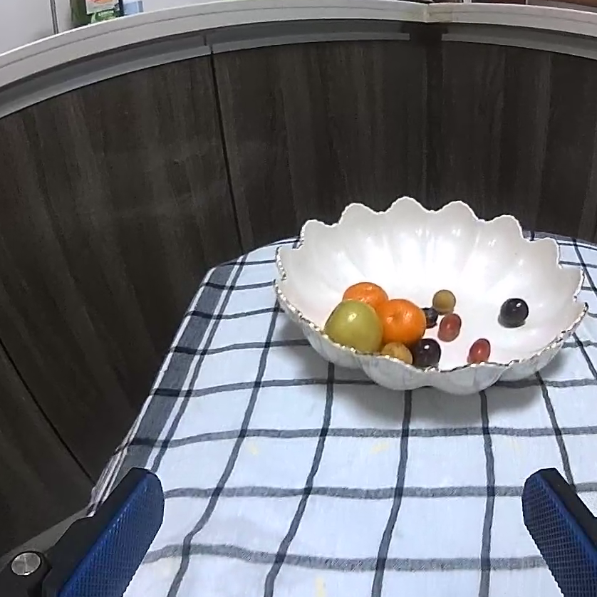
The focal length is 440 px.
To slide the dark grape seen at (512, 312) toward the green apple, which way do I push it, right or left, from the camera's view? Return JSON. -> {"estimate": "left"}
To tow the green apple over to the dark grape seen at (512, 312), which way should the robot drag it, right or left? Return JSON. -> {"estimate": "right"}
In a list sorted by increasing x-coordinate, would an object exactly at the image centre come after or before the white scalloped bowl seen at (419, 248)? Return JSON. -> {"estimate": "before"}
Seen through the front of a slide of this image, which side holds the white scalloped bowl seen at (419, 248), left or right? Return JSON. -> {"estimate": "right"}
